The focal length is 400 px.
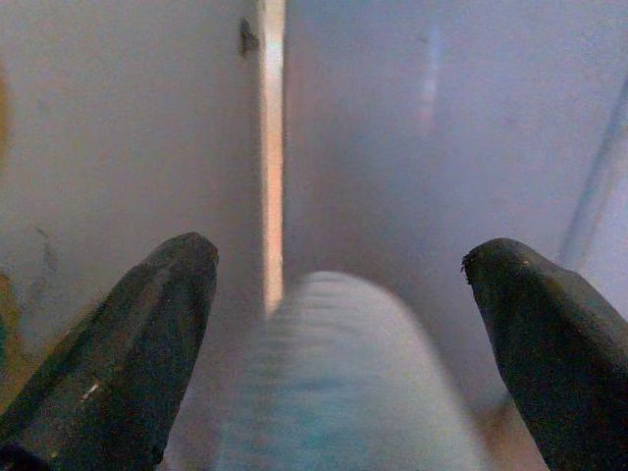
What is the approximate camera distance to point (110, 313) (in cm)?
6.7

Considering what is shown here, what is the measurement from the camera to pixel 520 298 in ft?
0.26

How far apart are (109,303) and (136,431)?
0.86 inches

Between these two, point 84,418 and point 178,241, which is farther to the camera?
point 178,241

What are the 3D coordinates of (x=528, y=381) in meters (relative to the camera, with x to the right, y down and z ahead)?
(0.041, 0.029, 0.076)

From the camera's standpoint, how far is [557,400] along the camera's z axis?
0.07 metres

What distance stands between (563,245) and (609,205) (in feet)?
0.25

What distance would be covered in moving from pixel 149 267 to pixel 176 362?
0.02 metres

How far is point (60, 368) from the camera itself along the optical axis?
0.194ft

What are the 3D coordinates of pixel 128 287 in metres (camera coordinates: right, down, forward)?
(-0.035, 0.010, 0.074)

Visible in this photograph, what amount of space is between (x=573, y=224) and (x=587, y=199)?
0.117ft

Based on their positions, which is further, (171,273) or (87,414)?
(171,273)

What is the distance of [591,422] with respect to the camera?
0.207ft

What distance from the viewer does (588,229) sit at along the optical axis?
54.1cm

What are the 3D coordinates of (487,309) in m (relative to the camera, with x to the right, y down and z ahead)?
(0.040, 0.018, 0.092)

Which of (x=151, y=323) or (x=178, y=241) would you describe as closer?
(x=151, y=323)

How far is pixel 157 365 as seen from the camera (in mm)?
70

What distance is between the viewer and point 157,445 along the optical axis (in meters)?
0.07

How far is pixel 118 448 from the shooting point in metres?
0.06

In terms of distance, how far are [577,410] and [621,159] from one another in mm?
572
